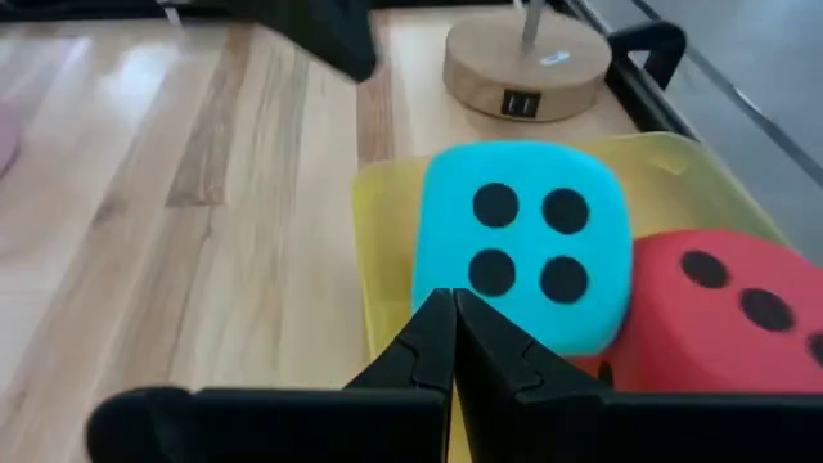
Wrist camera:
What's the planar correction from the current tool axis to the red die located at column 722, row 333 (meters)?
right: 0.091 m and down: 0.023 m
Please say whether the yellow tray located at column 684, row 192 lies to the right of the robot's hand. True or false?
true
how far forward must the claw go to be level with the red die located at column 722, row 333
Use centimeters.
2.0 cm
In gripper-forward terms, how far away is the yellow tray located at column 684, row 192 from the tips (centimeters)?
13.4 cm
